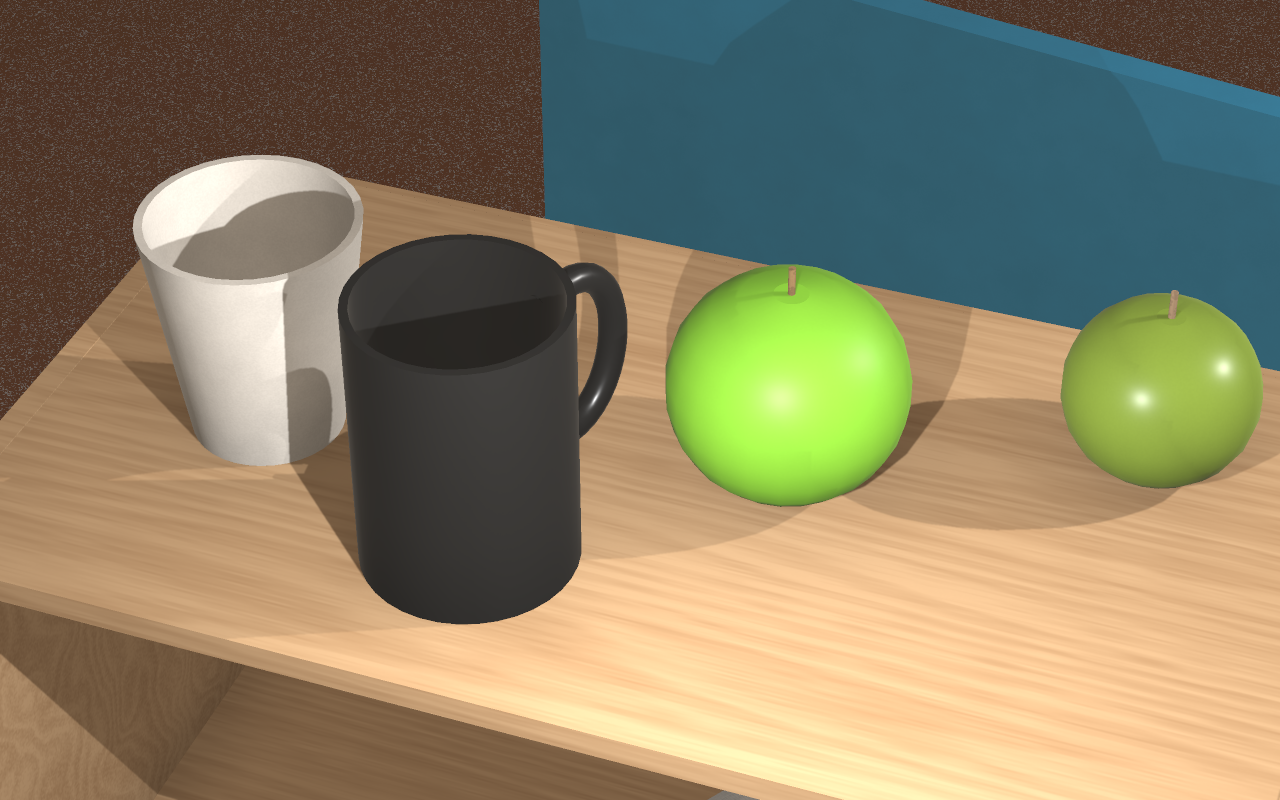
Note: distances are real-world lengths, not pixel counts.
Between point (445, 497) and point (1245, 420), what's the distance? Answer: 269 millimeters
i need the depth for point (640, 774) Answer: 1193 millimeters
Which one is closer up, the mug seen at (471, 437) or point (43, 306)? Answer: The mug seen at (471, 437)
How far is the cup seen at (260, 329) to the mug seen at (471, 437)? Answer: 104 millimeters
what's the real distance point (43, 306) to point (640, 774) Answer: 2153 millimeters
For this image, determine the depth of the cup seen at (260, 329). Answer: 942 millimeters
